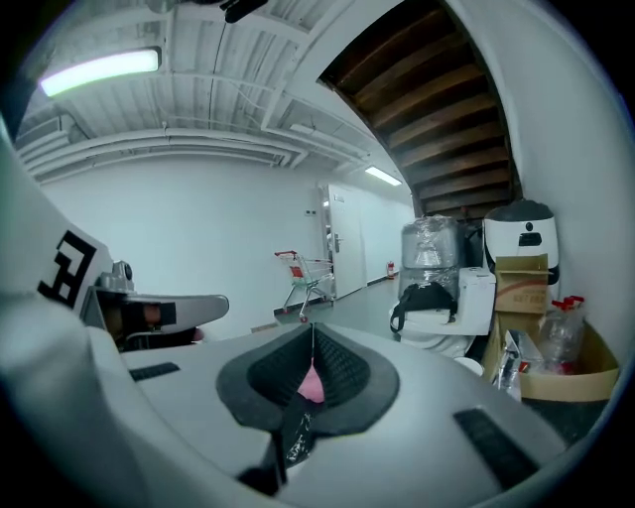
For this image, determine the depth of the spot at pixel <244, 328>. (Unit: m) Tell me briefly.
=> About 1.75 metres.
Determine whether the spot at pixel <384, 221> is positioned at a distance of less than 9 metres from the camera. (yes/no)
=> yes
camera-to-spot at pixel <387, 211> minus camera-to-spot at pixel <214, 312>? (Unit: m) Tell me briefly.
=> Roughly 3.53 metres.
